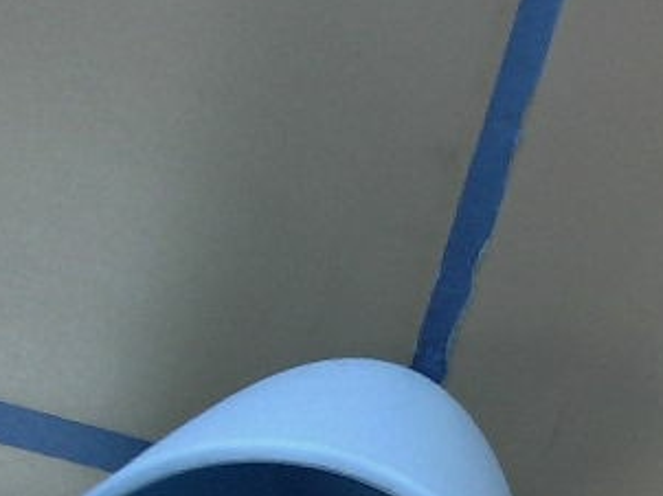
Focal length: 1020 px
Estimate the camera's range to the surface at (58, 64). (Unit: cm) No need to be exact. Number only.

25

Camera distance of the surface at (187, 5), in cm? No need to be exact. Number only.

25

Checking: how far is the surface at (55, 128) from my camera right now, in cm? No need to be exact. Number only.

25

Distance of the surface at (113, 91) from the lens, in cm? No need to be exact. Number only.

25

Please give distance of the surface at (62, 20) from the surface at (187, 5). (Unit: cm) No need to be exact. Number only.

3

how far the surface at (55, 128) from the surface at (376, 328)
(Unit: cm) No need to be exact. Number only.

9

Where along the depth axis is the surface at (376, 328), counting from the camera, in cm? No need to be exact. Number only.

25

